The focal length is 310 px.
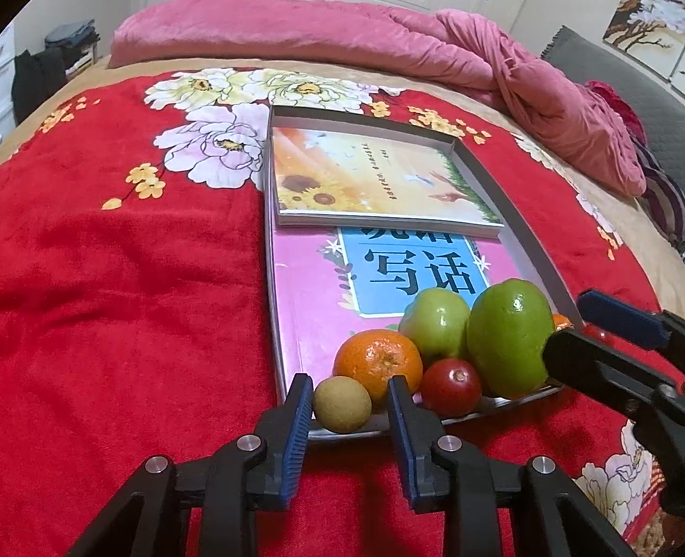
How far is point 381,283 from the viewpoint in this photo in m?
0.20

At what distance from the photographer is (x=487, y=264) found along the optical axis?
24.3 centimetres

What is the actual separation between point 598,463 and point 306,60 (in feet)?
2.48

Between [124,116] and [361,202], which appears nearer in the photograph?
[361,202]

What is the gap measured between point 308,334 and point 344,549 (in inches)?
4.47

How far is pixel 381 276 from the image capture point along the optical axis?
0.20 metres

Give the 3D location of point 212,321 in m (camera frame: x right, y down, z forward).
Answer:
(-0.072, 0.023, 0.161)

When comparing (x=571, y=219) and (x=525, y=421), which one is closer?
(x=525, y=421)

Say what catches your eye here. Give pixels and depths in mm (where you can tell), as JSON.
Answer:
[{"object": "green apple", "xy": [435, 323], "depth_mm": 146}, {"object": "red floral blanket", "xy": [105, 286], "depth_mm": 154}, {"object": "small brown kiwi", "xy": [342, 404], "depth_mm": 108}, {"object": "pink duvet", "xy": [308, 27]}, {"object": "red tomato", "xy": [451, 387], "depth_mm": 120}, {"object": "shallow grey tray", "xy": [531, 239], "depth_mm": 245}]

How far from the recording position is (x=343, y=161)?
0.27m

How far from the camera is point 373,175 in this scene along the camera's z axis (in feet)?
0.88

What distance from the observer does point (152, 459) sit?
63 millimetres

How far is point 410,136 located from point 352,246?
0.20 m

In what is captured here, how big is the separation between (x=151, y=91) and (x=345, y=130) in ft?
0.87

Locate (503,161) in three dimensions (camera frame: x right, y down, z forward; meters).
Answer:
(0.223, -0.168, 0.375)

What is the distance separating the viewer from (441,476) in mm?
64

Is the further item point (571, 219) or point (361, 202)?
point (571, 219)

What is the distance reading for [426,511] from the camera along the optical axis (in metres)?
0.06
